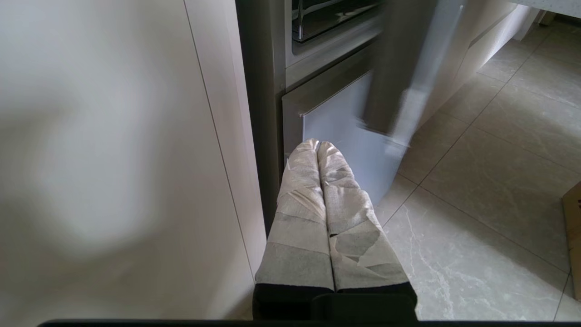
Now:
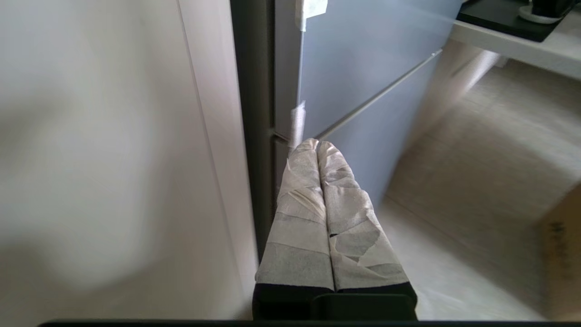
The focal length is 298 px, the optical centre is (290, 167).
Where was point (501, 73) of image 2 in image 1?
[520, 47]
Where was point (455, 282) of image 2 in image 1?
[473, 261]
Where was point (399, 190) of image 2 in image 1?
[413, 168]
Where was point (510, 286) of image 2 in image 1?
[533, 264]
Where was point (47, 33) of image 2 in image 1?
out of view
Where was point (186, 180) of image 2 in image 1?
[185, 137]
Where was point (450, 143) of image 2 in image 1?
[466, 120]
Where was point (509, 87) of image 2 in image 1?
[529, 60]
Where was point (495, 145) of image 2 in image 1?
[515, 120]
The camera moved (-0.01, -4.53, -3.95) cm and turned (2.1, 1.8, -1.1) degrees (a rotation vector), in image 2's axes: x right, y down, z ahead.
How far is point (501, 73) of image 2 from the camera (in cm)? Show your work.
Match in image 1: (520, 47)
Lens distortion: small
Corrected for the turn = (520, 47) rotated by (-2.1, -1.8, 1.1) degrees = (505, 66)
Disparity in y = 66 − 73 = -7 px, too small to triangulate
Depth by eye ≈ 223.3 cm
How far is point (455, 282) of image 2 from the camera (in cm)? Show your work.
Match in image 1: (473, 261)
Lens distortion: small
Corrected for the turn = (473, 261) rotated by (-2.1, -1.8, 1.1) degrees = (461, 275)
Disparity in y = 275 − 282 = -7 px, too small to triangulate
Depth by eye ≈ 112.5 cm
